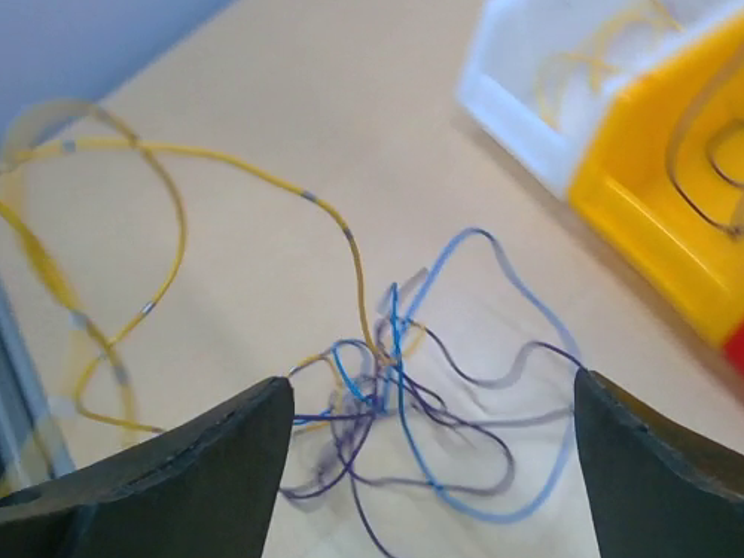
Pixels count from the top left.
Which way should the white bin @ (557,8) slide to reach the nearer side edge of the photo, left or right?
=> right
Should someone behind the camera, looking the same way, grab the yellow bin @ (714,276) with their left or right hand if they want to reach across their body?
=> left
